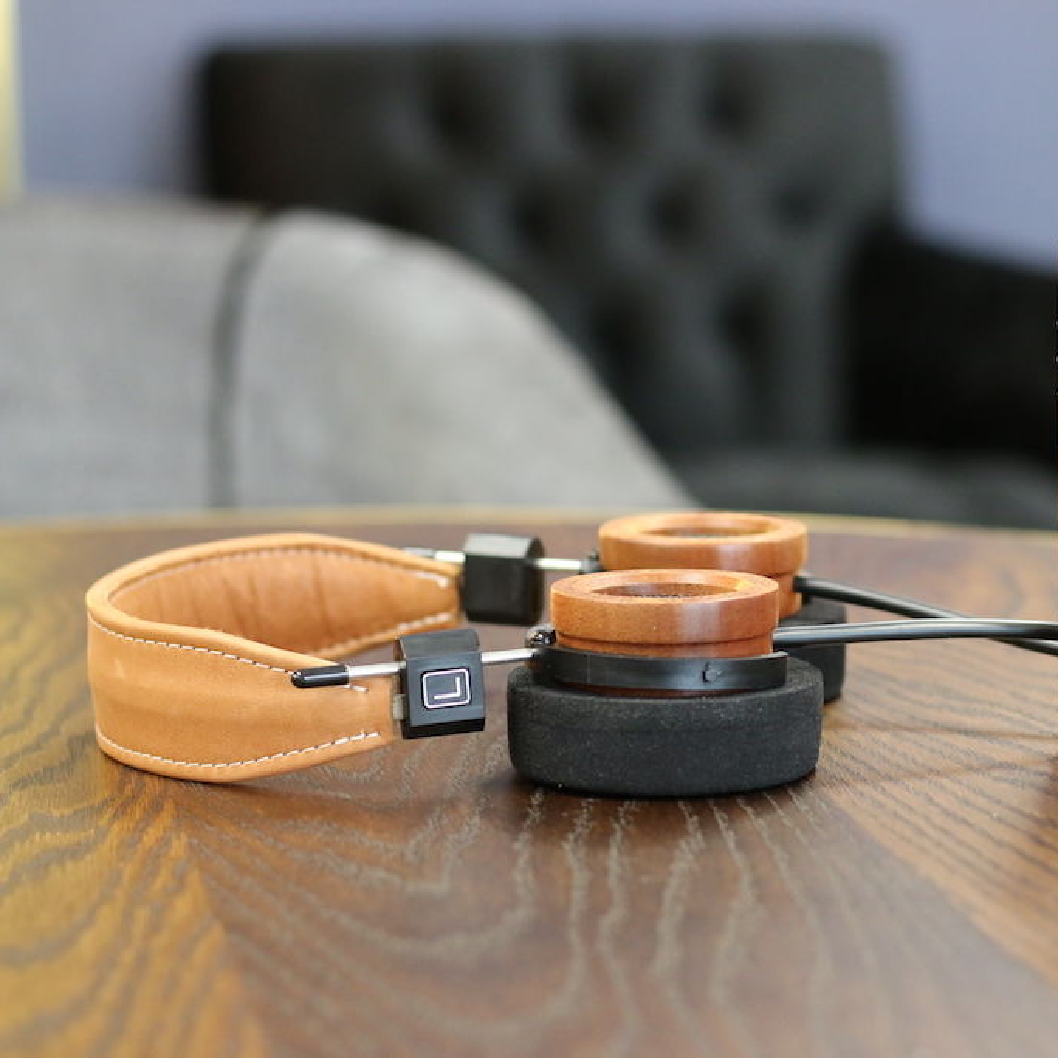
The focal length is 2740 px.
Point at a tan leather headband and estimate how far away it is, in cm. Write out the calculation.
Position in the image: (245, 651)
Opposite edges: (92, 696), (457, 594)
Size in pixels = sqrt((457 - 92)^2 + (696 - 594)^2) = 379 px
Actual size: about 9.5 cm
Distance = focal length * actual size / size in pixels = 2740 * 9.5 / 379 = 68.7 cm
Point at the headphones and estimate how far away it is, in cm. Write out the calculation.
Position in the image: (575, 677)
Opposite edges: (92, 659), (841, 652)
Size in pixels = sqrt((841 - 92)^2 + (659 - 652)^2) = 749 px
Actual size: about 18.3 cm
Distance = focal length * actual size / size in pixels = 2740 * 18.3 / 749 = 66.9 cm
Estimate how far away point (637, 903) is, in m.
0.590
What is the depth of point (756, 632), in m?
0.662
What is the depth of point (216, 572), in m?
0.771
